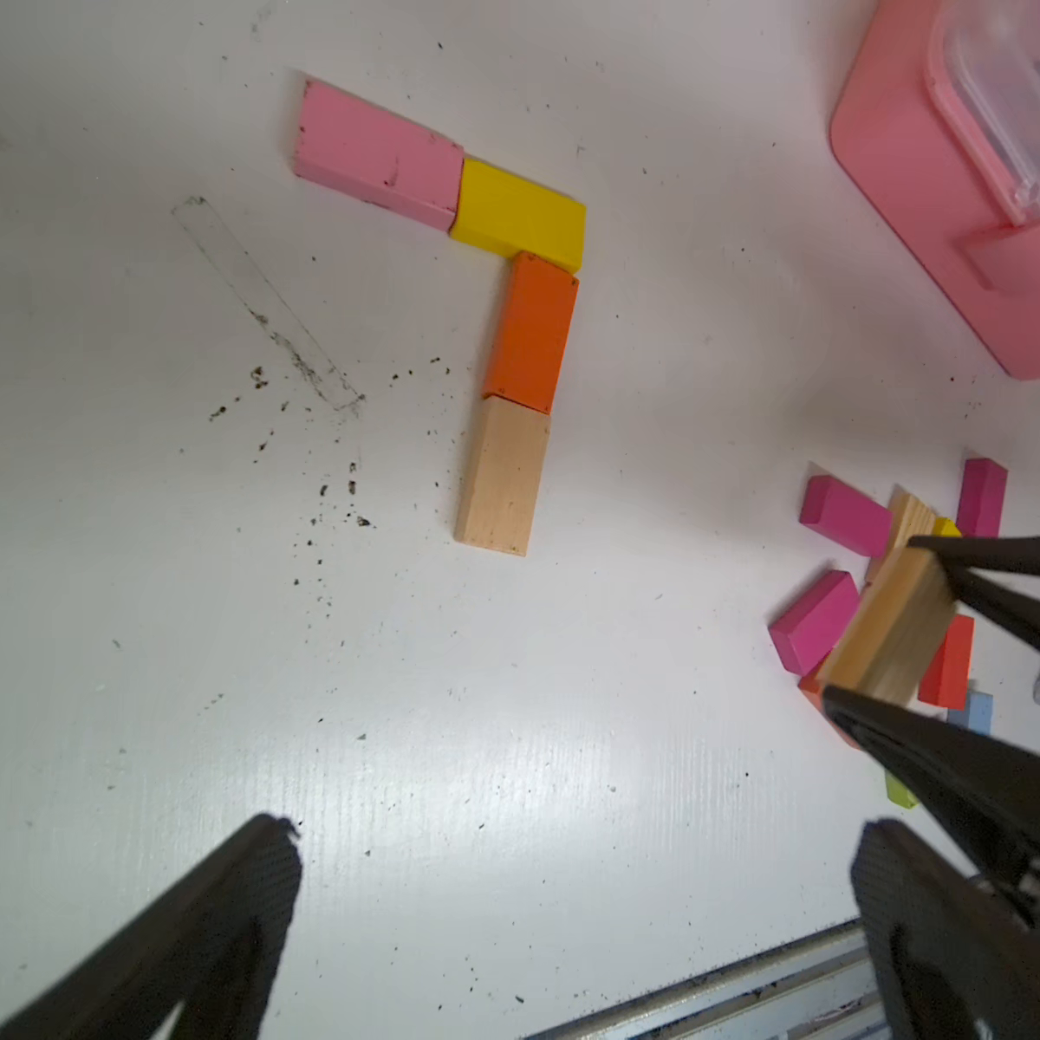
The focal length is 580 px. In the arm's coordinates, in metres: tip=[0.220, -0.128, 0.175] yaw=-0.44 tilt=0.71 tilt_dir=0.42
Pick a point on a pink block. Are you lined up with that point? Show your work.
Pink block: at (366, 153)
Where the gripper would land if it went straight down: (386, 668)
Error right in the picture ≈ -0.014 m
Error up in the picture ≈ 0.185 m
Picture right, in the arm's axes = (cos(yaw), sin(yaw)) = (cos(-0.44), sin(-0.44)) = (0.905, -0.426)
Picture up, in the arm's axes = (-sin(yaw), cos(yaw)) = (0.426, 0.905)
Move = error right · picture right + error up · picture up = -0.014 · (0.905, -0.426) + 0.185 · (0.426, 0.905) = (0.066, 0.173) m
New position = tip + move = (0.220, -0.128) + (0.066, 0.173) = (0.286, 0.045) m
Length of the move = √(0.066² + 0.173²) = 0.185 m
Lined up (within 0.02 m)? 0.185 ≥ 0.02, so no
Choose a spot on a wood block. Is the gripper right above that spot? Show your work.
Wood block: at (510, 438)
Where the gripper would land if it went straight down: (386, 668)
Error right in the picture ≈ 0.046 m
Error up in the picture ≈ 0.088 m
Picture right, in the arm's axes = (cos(yaw), sin(yaw)) = (cos(-0.44), sin(-0.44)) = (0.905, -0.426)
Picture up, in the arm's axes = (-sin(yaw), cos(yaw)) = (0.426, 0.905)
Move = error right · picture right + error up · picture up = 0.046 · (0.905, -0.426) + 0.088 · (0.426, 0.905) = (0.079, 0.060) m
New position = tip + move = (0.220, -0.128) + (0.079, 0.060) = (0.299, -0.068) m
Length of the move = √(0.079² + 0.060²) = 0.099 m
Lined up (within 0.02 m)? 0.099 ≥ 0.02, so no
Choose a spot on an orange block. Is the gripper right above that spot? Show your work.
Orange block: at (533, 334)
Where the gripper would land if it went straight down: (386, 668)
Error right in the picture ≈ 0.055 m
Error up in the picture ≈ 0.131 m
Picture right, in the arm's axes = (cos(yaw), sin(yaw)) = (cos(-0.44), sin(-0.44)) = (0.905, -0.426)
Picture up, in the arm's axes = (-sin(yaw), cos(yaw)) = (0.426, 0.905)
Move = error right · picture right + error up · picture up = 0.055 · (0.905, -0.426) + 0.131 · (0.426, 0.905) = (0.106, 0.095) m
New position = tip + move = (0.220, -0.128) + (0.106, 0.095) = (0.326, -0.033) m
Length of the move = √(0.106² + 0.095²) = 0.142 m
Lined up (within 0.02 m)? 0.142 ≥ 0.02, so no
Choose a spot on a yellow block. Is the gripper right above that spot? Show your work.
Yellow block: at (516, 218)
Where the gripper would land if it went straight down: (386, 668)
Error right in the picture ≈ 0.047 m
Error up in the picture ≈ 0.177 m
Picture right, in the arm's axes = (cos(yaw), sin(yaw)) = (cos(-0.44), sin(-0.44)) = (0.905, -0.426)
Picture up, in the arm's axes = (-sin(yaw), cos(yaw)) = (0.426, 0.905)
Move = error right · picture right + error up · picture up = 0.047 · (0.905, -0.426) + 0.177 · (0.426, 0.905) = (0.118, 0.140) m
New position = tip + move = (0.220, -0.128) + (0.118, 0.140) = (0.338, 0.012) m
Length of the move = √(0.118² + 0.140²) = 0.183 m
Lined up (within 0.02 m)? 0.183 ≥ 0.02, so no
